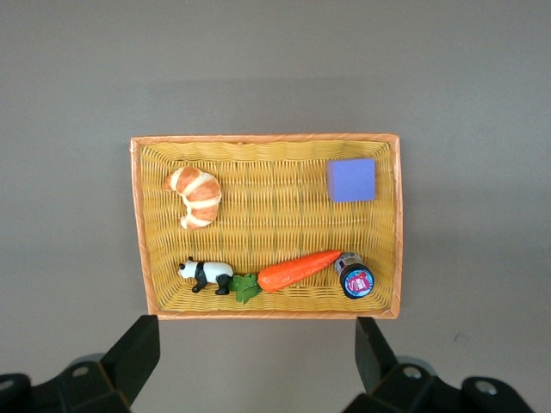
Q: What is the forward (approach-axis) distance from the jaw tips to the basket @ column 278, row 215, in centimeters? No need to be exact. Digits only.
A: 40
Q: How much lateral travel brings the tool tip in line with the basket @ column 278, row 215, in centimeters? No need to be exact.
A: 1 right
